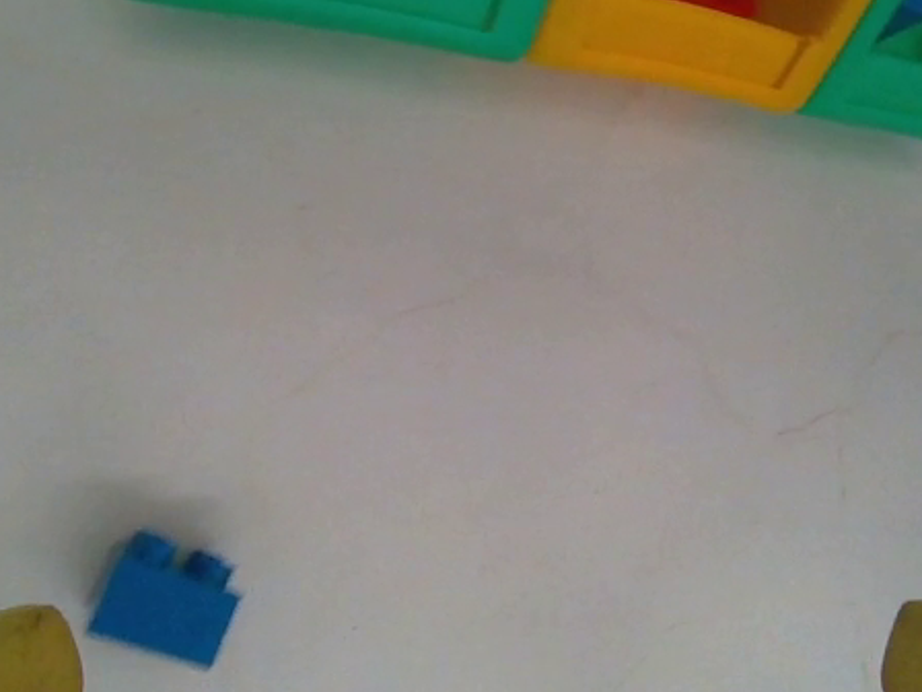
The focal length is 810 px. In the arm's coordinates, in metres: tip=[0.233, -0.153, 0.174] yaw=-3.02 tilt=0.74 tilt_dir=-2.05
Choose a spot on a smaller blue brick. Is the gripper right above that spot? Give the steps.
Smaller blue brick: pixel (165, 608)
Spot straight below the gripper: (228, 537)
Offset right in the image ≈ -0.020 m
Offset up in the image ≈ -0.014 m
Image right, in the arm's axes = (cos(yaw), sin(yaw)) = (cos(-3.02), sin(-3.02)) = (-0.993, -0.121)
Image up, in the arm's axes = (-sin(yaw), cos(yaw)) = (0.121, -0.993)
Move = offset right × image right + offset up × image up = -0.020 × (-0.993, -0.121) + (-0.014) × (0.121, -0.993) = (0.018, 0.016) m
Target = tip + move = (0.233, -0.153) + (0.018, 0.016) = (0.251, -0.137) m
Distance to move = √(0.018² + 0.016²) = 0.024 m
Lined up (within 0.02 m)? 0.024 ≥ 0.02, so no
